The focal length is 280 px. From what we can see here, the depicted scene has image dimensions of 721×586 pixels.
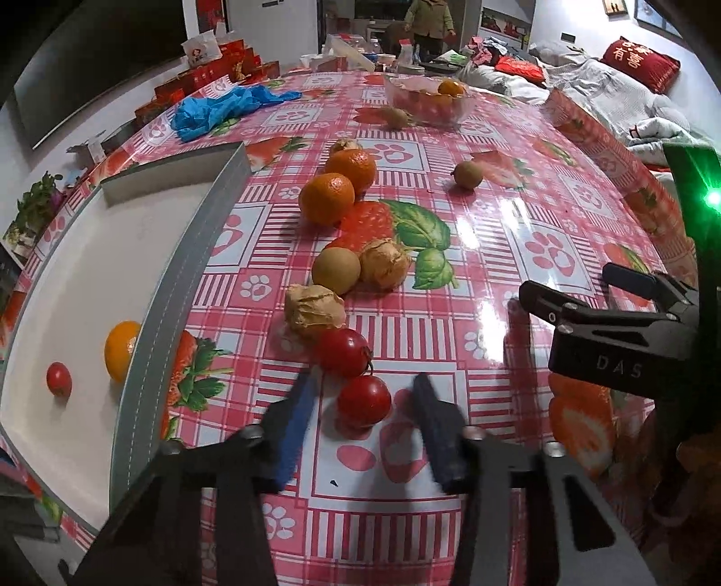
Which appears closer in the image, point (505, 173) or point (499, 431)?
point (499, 431)

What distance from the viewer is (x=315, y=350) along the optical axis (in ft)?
0.449

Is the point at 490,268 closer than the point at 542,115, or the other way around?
the point at 490,268

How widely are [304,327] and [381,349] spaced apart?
4.0 cm

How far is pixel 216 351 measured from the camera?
0.134 metres

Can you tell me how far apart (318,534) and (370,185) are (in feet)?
0.713

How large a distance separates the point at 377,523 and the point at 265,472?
6.6cm

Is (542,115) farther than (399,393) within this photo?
Yes

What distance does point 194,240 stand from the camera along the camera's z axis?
0.145m

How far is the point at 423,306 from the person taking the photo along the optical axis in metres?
0.151

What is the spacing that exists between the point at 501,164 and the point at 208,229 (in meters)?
0.288

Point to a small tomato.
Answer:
[59,378]

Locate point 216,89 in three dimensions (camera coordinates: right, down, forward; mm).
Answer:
(-322, -479, 403)

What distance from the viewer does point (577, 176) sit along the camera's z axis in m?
0.265

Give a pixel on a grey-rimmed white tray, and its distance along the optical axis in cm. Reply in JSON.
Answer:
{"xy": [180, 280], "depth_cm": 13.3}

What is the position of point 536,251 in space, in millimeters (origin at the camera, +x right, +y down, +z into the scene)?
(130, -43, 178)

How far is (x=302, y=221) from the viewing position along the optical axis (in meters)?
0.186

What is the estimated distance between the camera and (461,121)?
0.287m

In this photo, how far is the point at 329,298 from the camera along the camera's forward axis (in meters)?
0.126
